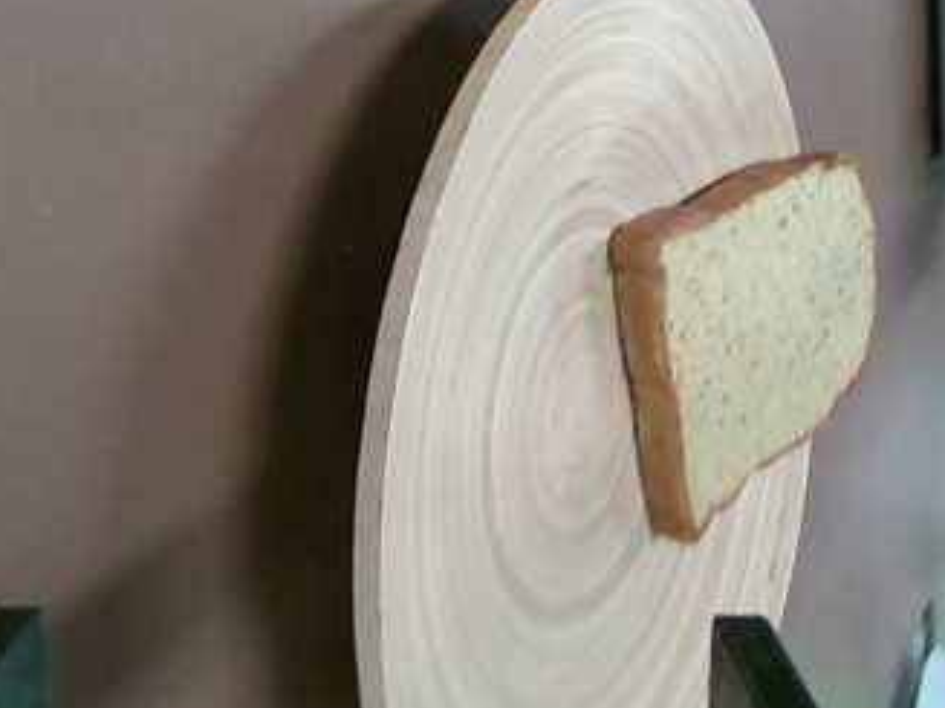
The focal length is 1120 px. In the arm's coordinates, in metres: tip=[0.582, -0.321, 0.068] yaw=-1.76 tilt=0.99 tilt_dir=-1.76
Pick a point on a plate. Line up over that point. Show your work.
Plate: pixel (518, 489)
Where the gripper would land: (56, 536)
Error right in the picture ≈ 0.143 m
Error up in the picture ≈ -0.031 m, after correcting for the viewing angle (in raw pixels, the point is above the landing spot)
Picture right, in the arm's axes = (cos(yaw), sin(yaw)) = (cos(-1.76), sin(-1.76)) = (-0.188, -0.982)
Picture up, in the arm's axes = (-sin(yaw), cos(yaw)) = (0.982, -0.188)
Move = error right × picture right + error up × picture up = 0.143 × (-0.188, -0.982) + (-0.031) × (0.982, -0.188) = (-0.057, -0.135) m
New position = tip + move = (0.582, -0.321) + (-0.057, -0.135) = (0.525, -0.456) m
Distance to move = √((-0.057)² + (-0.135)²) = 0.147 m
Lined up before moving (within 0.02 m)? 0.147 ≥ 0.02, so no
